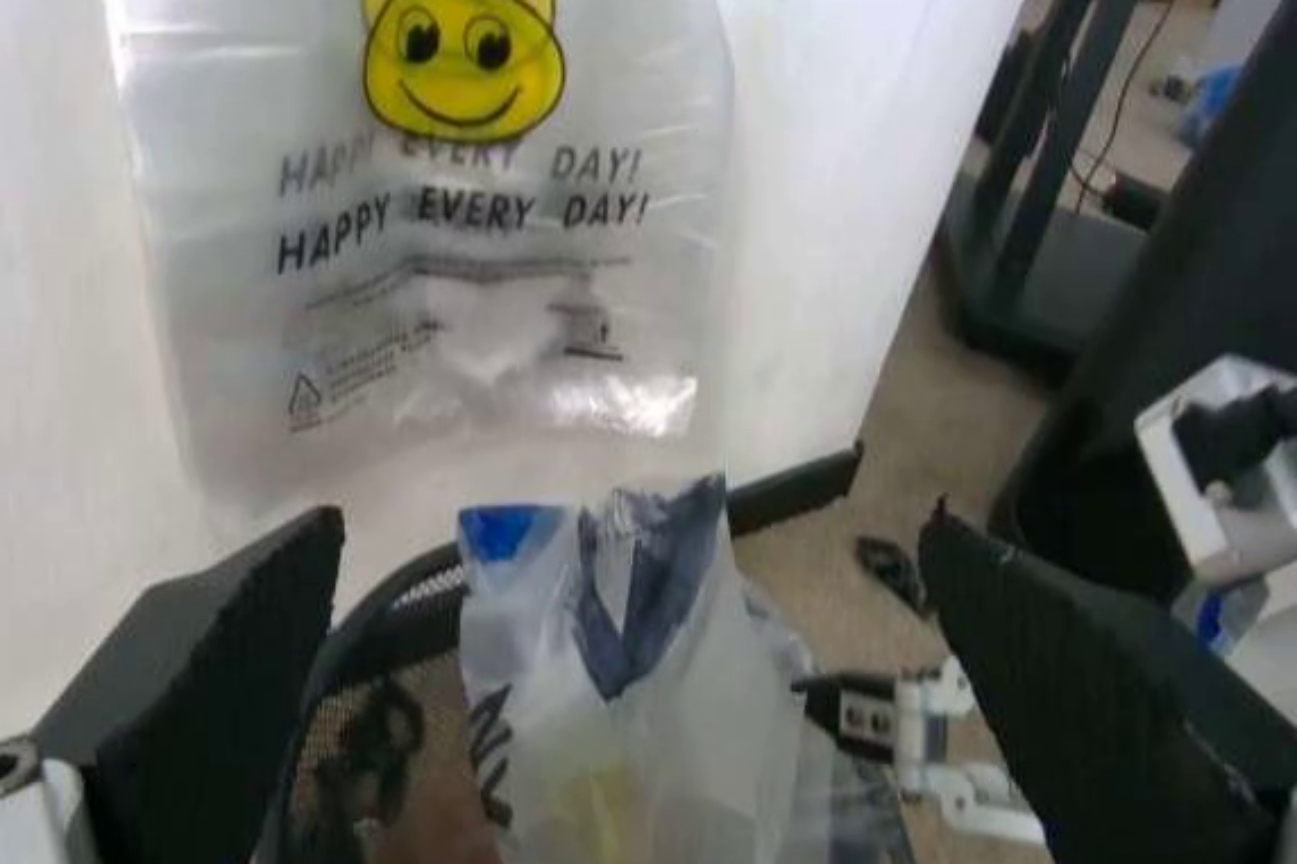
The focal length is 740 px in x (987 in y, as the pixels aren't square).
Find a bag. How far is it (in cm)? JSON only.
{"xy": [427, 200], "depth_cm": 39.8}
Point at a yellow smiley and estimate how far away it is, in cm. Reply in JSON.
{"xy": [463, 57], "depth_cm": 36.6}
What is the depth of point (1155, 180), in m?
1.741
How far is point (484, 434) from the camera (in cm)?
53.3
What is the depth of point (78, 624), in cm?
44.4
